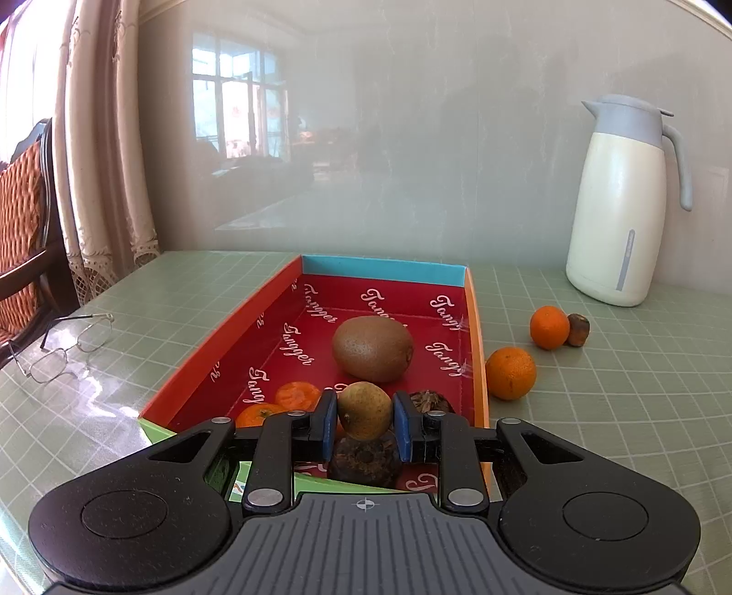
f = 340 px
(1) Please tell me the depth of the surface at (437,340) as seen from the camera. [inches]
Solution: 11.7 in
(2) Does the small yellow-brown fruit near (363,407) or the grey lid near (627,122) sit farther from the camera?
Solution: the grey lid
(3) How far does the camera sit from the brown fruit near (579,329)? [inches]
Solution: 10.7 in
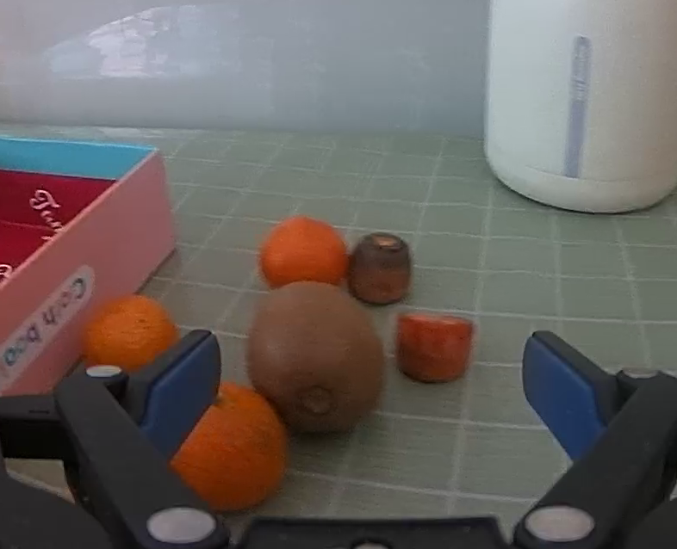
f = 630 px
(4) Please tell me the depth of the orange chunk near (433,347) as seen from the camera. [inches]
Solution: 9.2 in
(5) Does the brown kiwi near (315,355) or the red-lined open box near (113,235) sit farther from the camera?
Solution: the red-lined open box
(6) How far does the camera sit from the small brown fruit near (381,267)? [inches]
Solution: 10.9 in
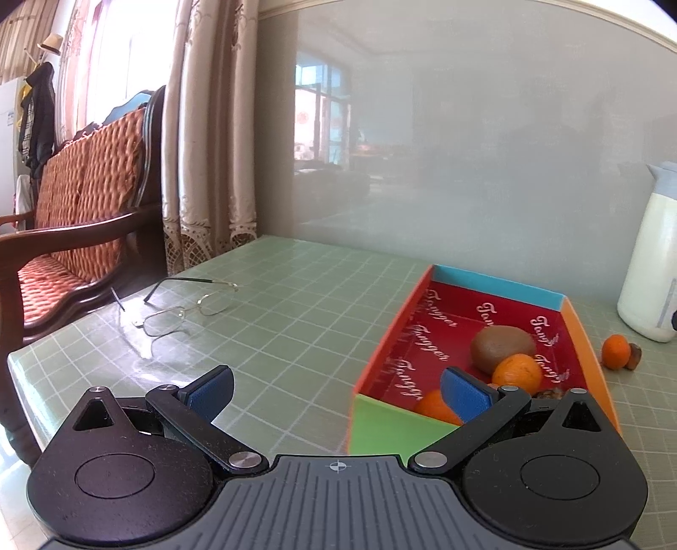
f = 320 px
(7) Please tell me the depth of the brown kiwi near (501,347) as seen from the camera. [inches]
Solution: 9.2 in
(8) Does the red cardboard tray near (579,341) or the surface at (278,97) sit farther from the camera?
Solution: the surface at (278,97)
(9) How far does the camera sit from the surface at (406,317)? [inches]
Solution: 10.2 in
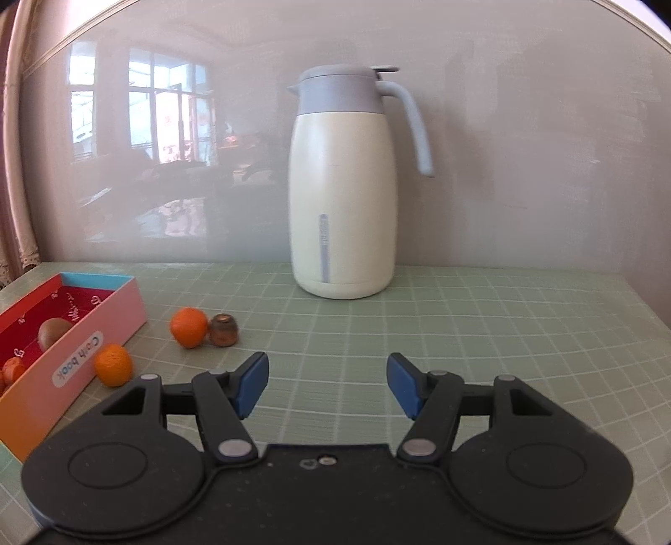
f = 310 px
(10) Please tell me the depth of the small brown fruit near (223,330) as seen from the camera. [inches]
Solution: 10.9 in
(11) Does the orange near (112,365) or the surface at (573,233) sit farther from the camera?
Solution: the surface at (573,233)
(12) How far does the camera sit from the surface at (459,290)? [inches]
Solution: 14.6 in
